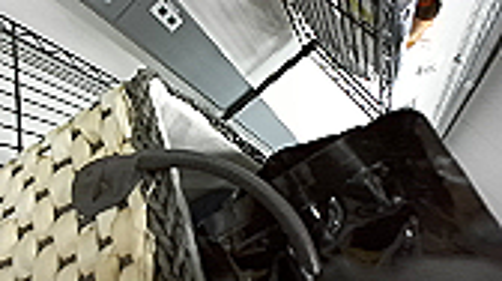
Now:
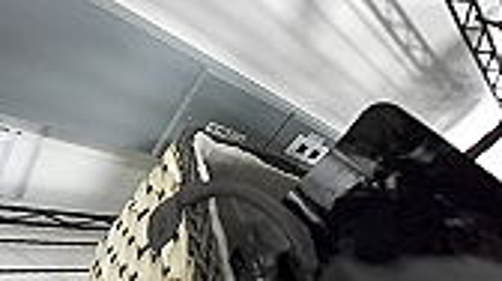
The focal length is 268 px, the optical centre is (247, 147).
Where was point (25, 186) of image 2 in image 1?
out of view
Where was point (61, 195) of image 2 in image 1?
out of view
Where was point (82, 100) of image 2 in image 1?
out of view
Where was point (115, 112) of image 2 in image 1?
out of view
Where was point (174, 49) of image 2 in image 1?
out of view
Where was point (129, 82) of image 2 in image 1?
out of view
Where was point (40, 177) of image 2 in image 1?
out of view
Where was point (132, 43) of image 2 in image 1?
out of view
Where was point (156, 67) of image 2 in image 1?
out of view
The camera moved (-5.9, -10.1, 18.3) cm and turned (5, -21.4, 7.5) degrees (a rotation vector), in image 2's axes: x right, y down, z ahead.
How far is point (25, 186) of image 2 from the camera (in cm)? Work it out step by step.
Match in image 1: out of view, so can't triangulate
Estimated depth ≈ 32.0 cm
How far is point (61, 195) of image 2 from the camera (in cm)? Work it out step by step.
Match in image 1: out of view, so can't triangulate
Estimated depth ≈ 34.6 cm
